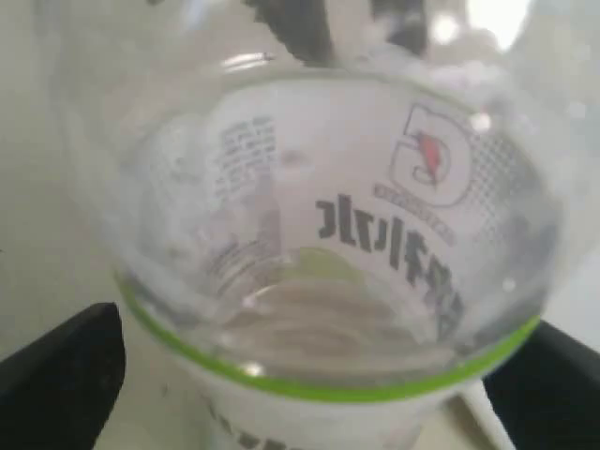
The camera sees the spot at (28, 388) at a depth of 7cm.
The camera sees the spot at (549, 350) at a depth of 8cm.
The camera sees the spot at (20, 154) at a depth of 29cm.
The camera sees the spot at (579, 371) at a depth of 7cm.
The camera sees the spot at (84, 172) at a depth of 29cm.
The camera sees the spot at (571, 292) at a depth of 22cm.
